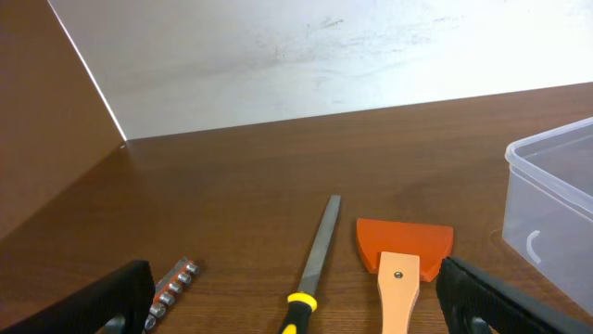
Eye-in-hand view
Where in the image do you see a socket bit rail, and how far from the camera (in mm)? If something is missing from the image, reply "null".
column 171, row 284, 300 mm

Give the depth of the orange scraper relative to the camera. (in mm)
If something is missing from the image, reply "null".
Looks like 275 mm.

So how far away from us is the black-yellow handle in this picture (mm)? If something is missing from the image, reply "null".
Its depth is about 247 mm.

